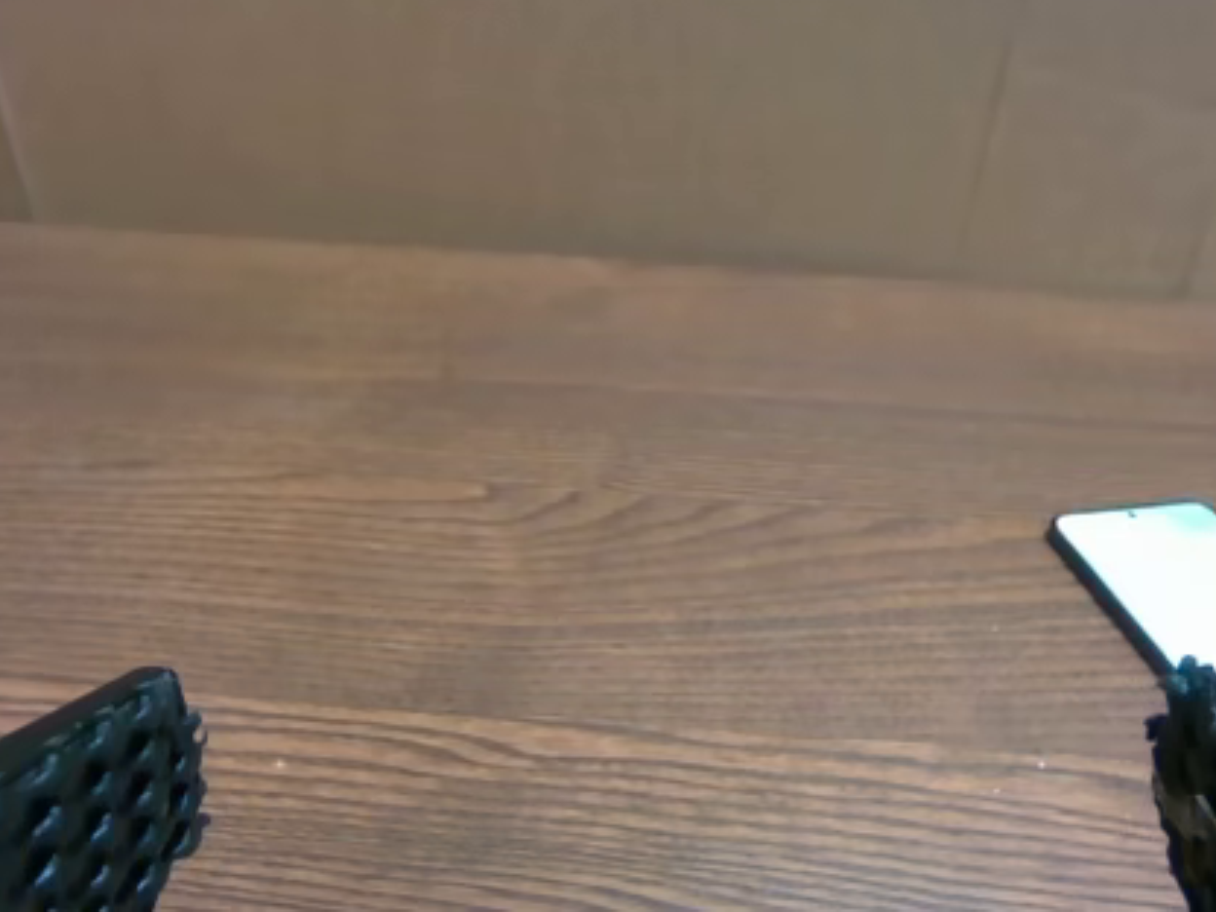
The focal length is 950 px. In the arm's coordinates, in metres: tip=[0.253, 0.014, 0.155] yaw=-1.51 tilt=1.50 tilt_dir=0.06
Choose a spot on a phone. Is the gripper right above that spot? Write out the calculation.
Phone: at (1208, 603)
Going straight down, the gripper lands: below the image
Error right in the image ≈ 0.212 m
Error up in the image ≈ 0.195 m
Image right, in the arm's axes = (cos(yaw), sin(yaw)) = (cos(-1.51), sin(-1.51)) = (0.061, -0.998)
Image up, in the arm's axes = (-sin(yaw), cos(yaw)) = (0.998, 0.061)
Move = error right × image right + error up × image up = 0.212 × (0.061, -0.998) + 0.195 × (0.998, 0.061) = (0.208, -0.200) m
New position = tip + move = (0.253, 0.014) + (0.208, -0.200) = (0.461, -0.186) m
Length of the move = √(0.208² + (-0.200)²) = 0.289 m
Lined up (within 0.02 m)? 0.289 ≥ 0.02, so no
